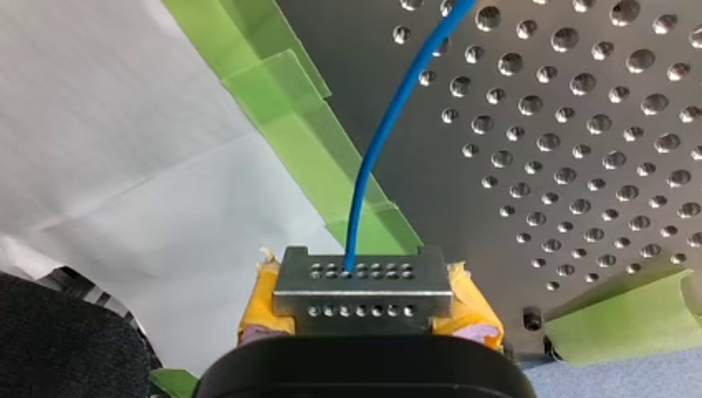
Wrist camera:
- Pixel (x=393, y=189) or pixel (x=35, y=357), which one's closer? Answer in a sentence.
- Of pixel (x=393, y=189) and pixel (x=35, y=357), the one nearer the lens is pixel (x=393, y=189).
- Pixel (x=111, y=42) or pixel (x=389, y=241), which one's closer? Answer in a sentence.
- Of pixel (x=111, y=42) and pixel (x=389, y=241), the one nearer the lens is pixel (x=111, y=42).
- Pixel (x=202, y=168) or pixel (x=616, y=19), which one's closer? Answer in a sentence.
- Of pixel (x=202, y=168) and pixel (x=616, y=19), the one nearer the lens is pixel (x=616, y=19).
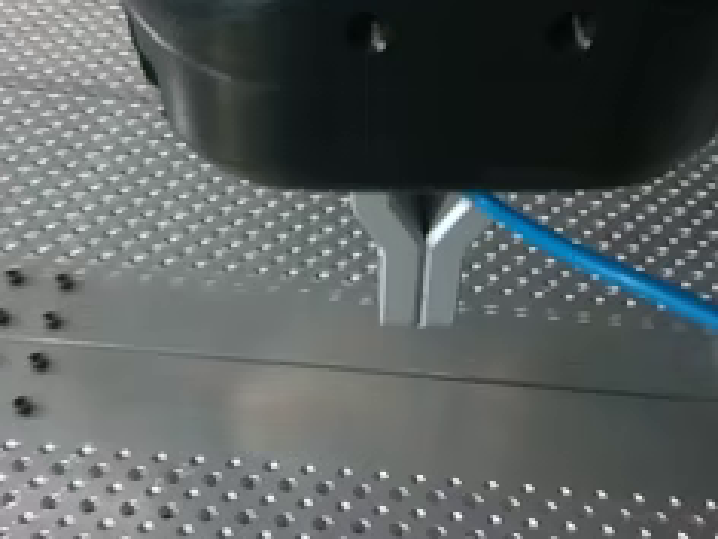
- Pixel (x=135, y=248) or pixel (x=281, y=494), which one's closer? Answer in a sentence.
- Of pixel (x=135, y=248) and pixel (x=281, y=494), the one nearer the lens is pixel (x=281, y=494).
